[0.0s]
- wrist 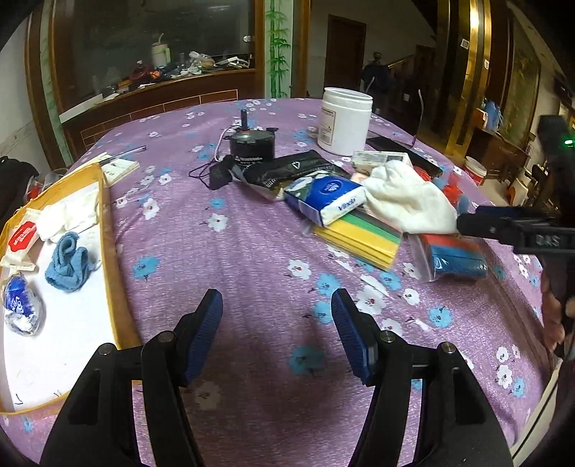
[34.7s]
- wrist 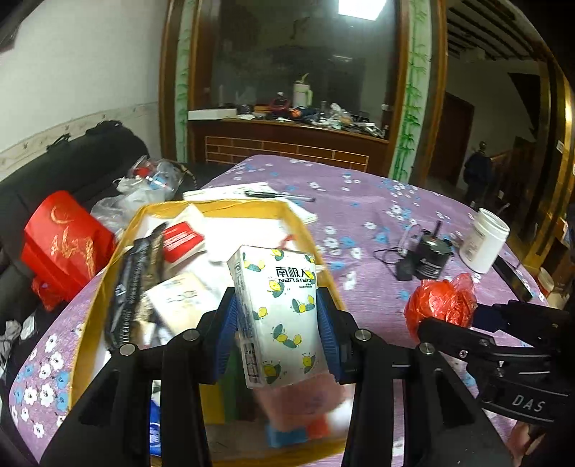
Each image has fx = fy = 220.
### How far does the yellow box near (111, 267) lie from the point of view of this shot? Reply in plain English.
The yellow box near (111, 267) is at a depth of 7.4 inches.

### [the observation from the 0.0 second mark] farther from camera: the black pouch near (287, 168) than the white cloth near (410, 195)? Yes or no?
yes

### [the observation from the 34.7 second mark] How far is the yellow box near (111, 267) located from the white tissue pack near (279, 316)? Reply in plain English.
The yellow box near (111, 267) and the white tissue pack near (279, 316) sit about 7.8 inches from each other.

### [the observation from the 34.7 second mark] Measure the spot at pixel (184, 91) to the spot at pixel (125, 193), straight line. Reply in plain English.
Measured in 3D, the distance from the spot at pixel (184, 91) to the spot at pixel (125, 193) is 35.0 inches.

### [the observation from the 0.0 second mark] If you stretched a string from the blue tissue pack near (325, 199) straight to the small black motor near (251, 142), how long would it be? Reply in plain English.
The estimated distance from the small black motor near (251, 142) to the blue tissue pack near (325, 199) is 4.7 inches.

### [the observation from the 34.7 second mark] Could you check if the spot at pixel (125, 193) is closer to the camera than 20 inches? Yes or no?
no

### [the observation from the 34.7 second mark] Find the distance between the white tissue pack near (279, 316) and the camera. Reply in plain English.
The distance from the camera to the white tissue pack near (279, 316) comes out to 3.9 inches.

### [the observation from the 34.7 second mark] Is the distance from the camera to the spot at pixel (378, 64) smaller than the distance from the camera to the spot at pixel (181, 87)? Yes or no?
yes

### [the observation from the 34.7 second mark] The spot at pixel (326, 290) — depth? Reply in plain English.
The distance between the lens and the spot at pixel (326, 290) is 4.5 inches.

